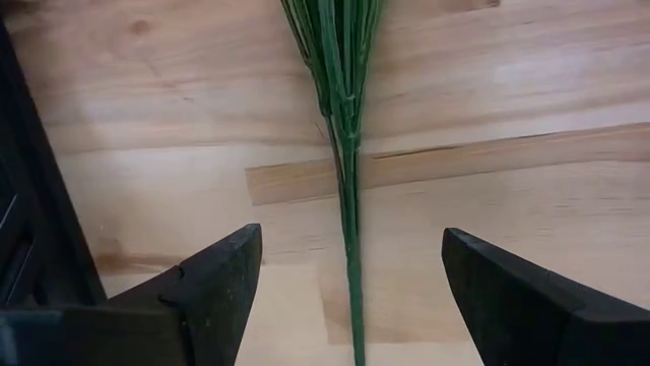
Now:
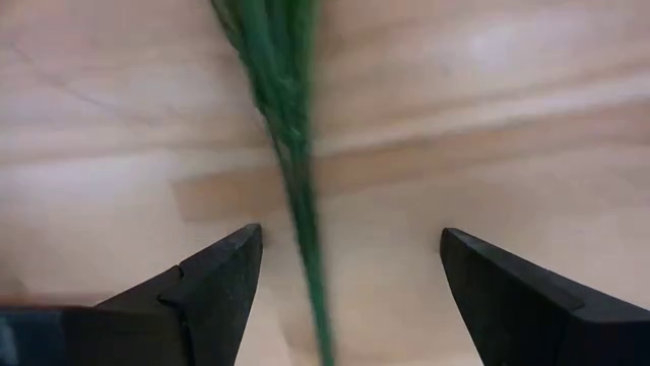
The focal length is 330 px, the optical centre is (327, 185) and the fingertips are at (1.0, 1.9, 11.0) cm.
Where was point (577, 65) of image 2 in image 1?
[584, 93]
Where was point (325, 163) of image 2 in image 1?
[371, 160]
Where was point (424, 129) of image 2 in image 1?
[451, 138]
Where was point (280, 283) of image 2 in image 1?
[326, 256]
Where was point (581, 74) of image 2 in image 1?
[588, 100]
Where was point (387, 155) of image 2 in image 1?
[421, 156]
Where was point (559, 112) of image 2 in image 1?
[567, 130]
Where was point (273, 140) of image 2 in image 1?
[333, 141]
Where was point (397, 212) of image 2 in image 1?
[427, 205]
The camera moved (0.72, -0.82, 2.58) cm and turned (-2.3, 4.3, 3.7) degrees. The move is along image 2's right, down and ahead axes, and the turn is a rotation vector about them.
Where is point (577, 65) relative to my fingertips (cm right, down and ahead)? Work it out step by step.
Same point in image 1: (584, 93)
Lens distortion: small
With the camera's turn undone = (584, 93) rotated by (2.3, -4.3, -3.7) degrees = (543, 69)
Shift in x = 543 − 577 = -34 px
Pixels from centre = 543 − 327 = 216 px
Depth = (focal length × move right − pixels from centre × move ahead) ÷ shift = (330 × 0.72 − 216 × 2.58) ÷ (-34) = (237.6 − 557.28) ÷ (-34) = -319.68 ÷ (-34) = 9.4 cm
Right of the camera = (x − centre x) × depth ÷ focal length = (577 − 327) × 9.4 ÷ 330 = 7.1 cm
Down from the camera = (y − centre y) × depth ÷ focal length = (65 − 185) × 9.4 ÷ 330 = -3.4 cm
From the fingertips = (right, down, depth) − fingertips = (7.1, -3.4, 9.4) − (1.0, 1.9, 11.0) = (6.1, -5.3, -1.6) cm
Would closing now pinch that exact spot? no
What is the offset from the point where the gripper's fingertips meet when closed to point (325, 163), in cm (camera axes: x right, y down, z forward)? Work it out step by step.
Same point in image 1: (371, 160)
Lens distortion: small
With the camera's turn undone = (371, 160) rotated by (2.3, -4.3, -3.7) degrees = (344, 145)
Shift in x = 344 − 325 = 19 px
Pixels from centre = 344 − 327 = 17 px
Depth = (focal length × move right − pixels from centre × move ahead) ÷ shift = (330 × 0.72 − 17 × 2.58) ÷ 19 = (237.6 − 43.86) ÷ 19 = 193.74 ÷ 19 = 10.2 cm
Right of the camera = (x − centre x) × depth ÷ focal length = (325 − 327) × 10.2 ÷ 330 = -0.1 cm
Down from the camera = (y − centre y) × depth ÷ focal length = (163 − 185) × 10.2 ÷ 330 = -0.7 cm
From the fingertips = (right, down, depth) − fingertips = (-0.1, -0.7, 10.2) − (1.0, 1.9, 11.0) = (-1.1, -2.6, -0.8) cm
Would closing now pinch that exact spot? no
